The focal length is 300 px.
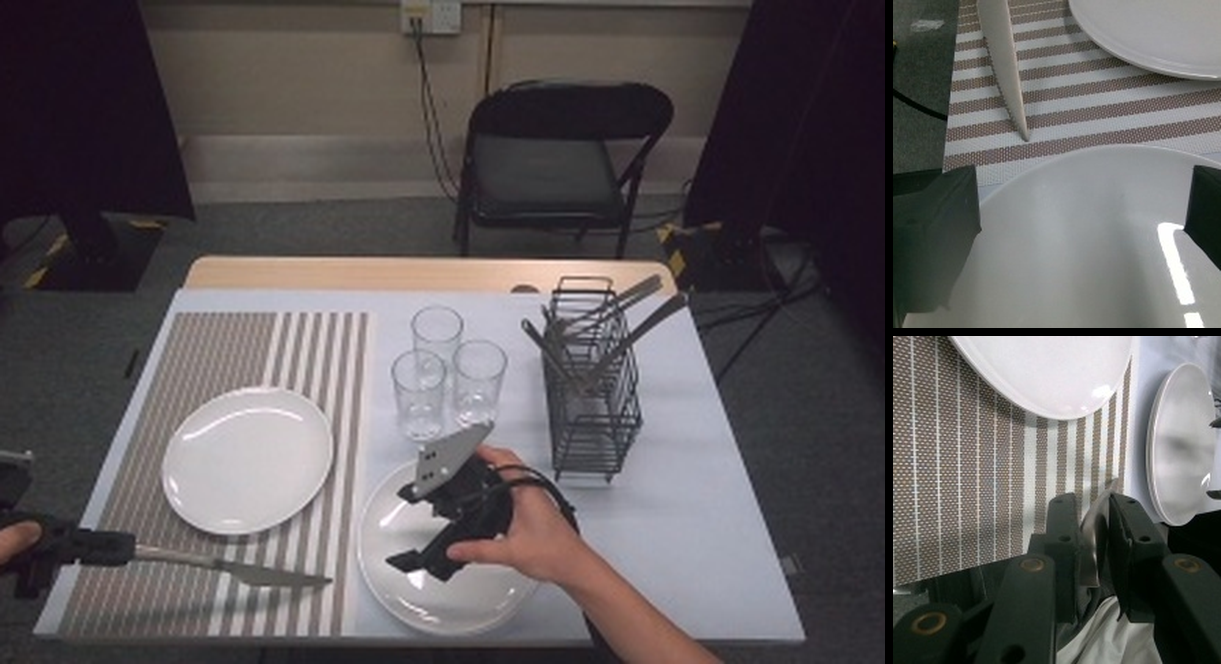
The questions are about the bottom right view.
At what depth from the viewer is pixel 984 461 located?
19.2 centimetres

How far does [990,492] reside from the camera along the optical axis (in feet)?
0.65

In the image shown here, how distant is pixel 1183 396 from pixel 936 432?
32.4 cm

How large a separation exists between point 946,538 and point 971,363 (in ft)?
0.33

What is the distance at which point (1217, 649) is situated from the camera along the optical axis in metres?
0.05

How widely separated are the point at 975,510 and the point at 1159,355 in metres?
0.28

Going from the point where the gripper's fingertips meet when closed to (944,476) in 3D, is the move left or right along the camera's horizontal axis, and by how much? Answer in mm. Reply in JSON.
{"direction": "left", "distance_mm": 78}

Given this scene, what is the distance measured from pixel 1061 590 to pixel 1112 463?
234mm

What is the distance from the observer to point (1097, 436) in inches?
10.85

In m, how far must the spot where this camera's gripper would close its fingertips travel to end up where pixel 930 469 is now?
0.10

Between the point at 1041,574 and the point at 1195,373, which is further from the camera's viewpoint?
the point at 1195,373

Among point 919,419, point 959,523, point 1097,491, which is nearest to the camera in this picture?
point 919,419

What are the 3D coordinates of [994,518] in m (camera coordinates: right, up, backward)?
(-0.042, -0.013, -0.204)

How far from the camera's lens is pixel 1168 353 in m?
0.36

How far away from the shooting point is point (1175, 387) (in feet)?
1.14

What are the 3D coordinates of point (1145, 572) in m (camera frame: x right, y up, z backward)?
(0.023, -0.019, -0.078)

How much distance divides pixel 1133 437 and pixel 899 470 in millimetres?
239

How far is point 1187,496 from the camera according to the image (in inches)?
16.52

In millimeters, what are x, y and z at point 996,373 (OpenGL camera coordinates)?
(-35, 74, -173)

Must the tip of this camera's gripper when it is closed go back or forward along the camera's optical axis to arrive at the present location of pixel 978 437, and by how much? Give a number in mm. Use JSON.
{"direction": "forward", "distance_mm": 74}

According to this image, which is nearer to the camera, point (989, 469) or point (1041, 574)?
point (1041, 574)

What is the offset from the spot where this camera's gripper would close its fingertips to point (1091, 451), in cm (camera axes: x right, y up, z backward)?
(2.0, 5.2, -15.8)

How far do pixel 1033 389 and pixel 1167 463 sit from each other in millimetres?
234

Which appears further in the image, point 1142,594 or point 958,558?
point 958,558

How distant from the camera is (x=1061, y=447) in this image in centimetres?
24.2

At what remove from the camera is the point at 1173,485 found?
392mm

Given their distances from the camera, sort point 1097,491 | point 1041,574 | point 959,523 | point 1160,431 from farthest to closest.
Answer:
1. point 1160,431
2. point 1097,491
3. point 959,523
4. point 1041,574
